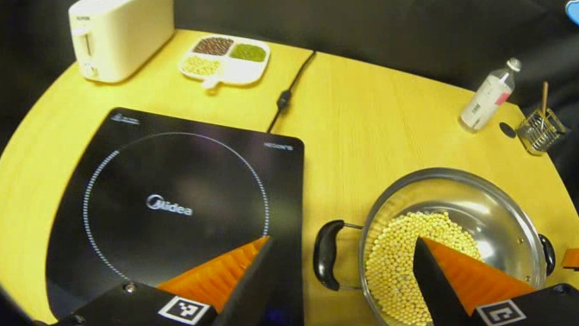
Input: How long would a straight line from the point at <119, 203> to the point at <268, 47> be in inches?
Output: 17.0
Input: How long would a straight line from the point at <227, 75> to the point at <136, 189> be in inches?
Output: 11.2
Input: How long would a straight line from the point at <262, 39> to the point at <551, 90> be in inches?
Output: 30.4
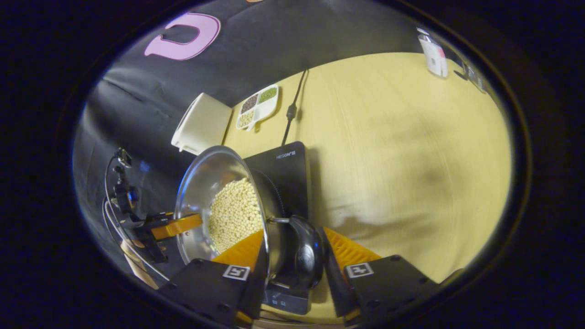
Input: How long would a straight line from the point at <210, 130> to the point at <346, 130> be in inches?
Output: 16.3
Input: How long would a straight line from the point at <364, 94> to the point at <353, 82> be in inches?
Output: 2.1
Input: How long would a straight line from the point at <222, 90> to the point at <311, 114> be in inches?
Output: 14.6
